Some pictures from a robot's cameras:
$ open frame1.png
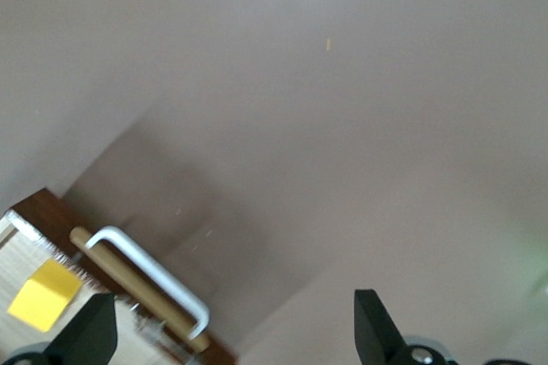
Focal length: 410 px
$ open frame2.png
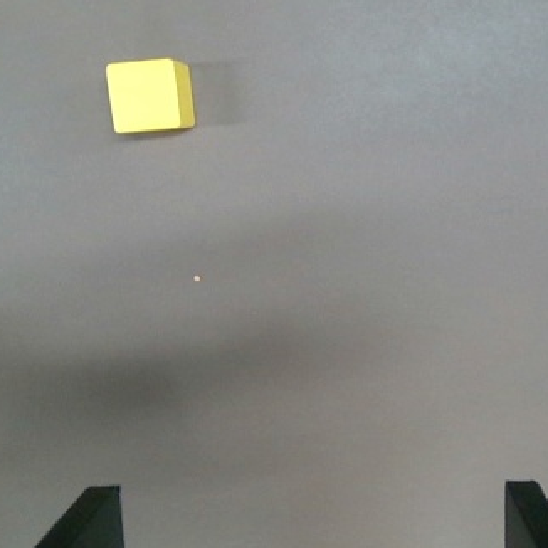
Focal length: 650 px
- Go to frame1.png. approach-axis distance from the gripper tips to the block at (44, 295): 0.268 m
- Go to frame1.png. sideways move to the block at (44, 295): 0.227 m to the left
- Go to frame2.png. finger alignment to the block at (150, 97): 0.136 m to the left / 0.140 m up
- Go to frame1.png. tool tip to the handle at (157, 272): 0.333 m
